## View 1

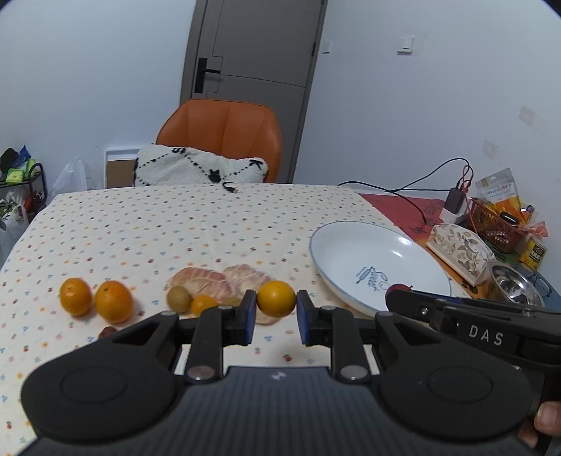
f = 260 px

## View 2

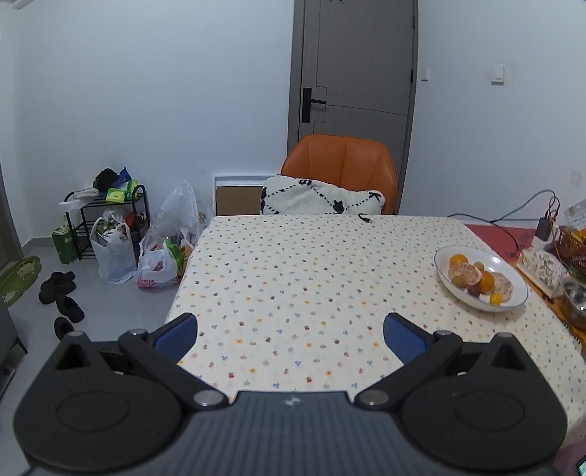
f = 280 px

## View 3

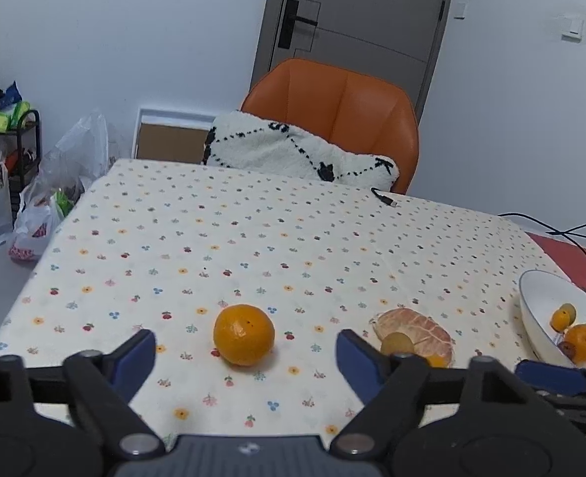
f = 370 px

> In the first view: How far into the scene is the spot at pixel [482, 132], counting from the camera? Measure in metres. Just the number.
0.646
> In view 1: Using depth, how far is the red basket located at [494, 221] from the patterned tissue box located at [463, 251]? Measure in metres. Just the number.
0.339
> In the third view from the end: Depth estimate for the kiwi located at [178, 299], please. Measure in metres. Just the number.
0.234
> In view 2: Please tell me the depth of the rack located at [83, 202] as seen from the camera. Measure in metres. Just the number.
1.532
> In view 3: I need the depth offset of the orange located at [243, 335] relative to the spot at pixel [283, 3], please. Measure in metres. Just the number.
-1.164
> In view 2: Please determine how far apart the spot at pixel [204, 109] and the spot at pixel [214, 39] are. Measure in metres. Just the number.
0.482
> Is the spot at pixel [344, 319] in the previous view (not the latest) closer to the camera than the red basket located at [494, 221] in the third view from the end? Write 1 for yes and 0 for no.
1
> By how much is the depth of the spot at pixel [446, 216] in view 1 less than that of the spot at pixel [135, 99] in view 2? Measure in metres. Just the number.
0.882
